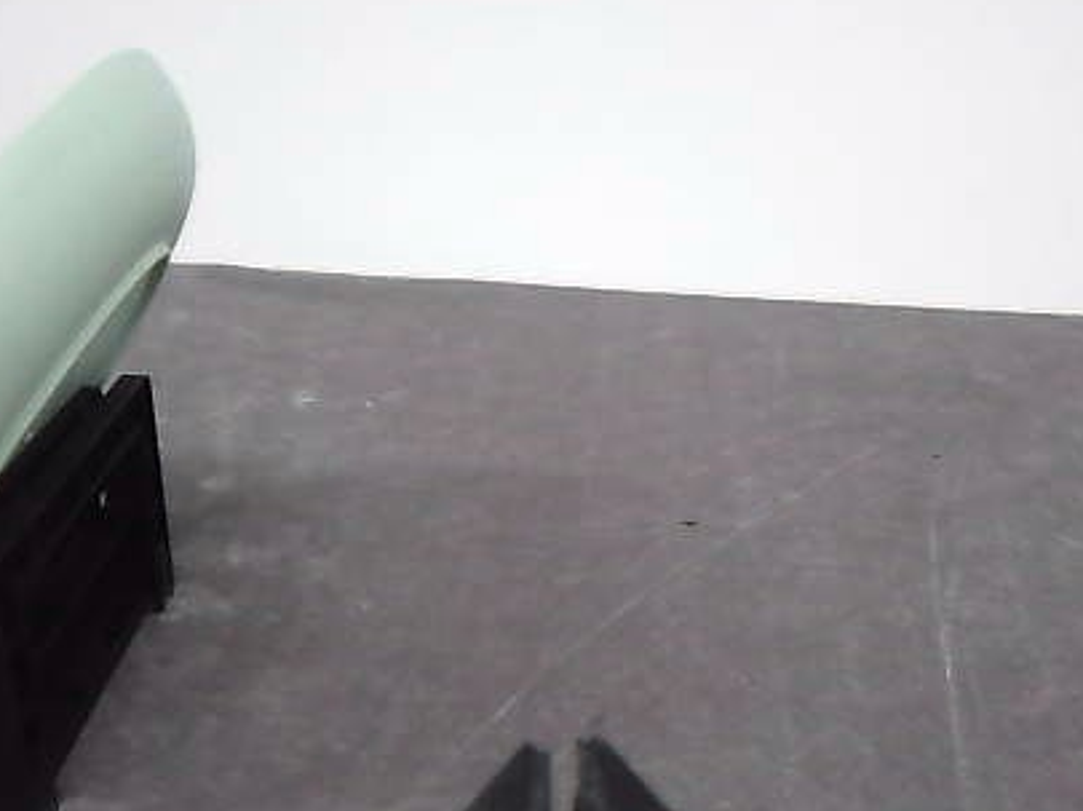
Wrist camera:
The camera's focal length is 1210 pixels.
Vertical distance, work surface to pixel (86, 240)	0.149 m.
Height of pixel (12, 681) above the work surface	0.047 m.
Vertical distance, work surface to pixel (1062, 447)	0.000 m.
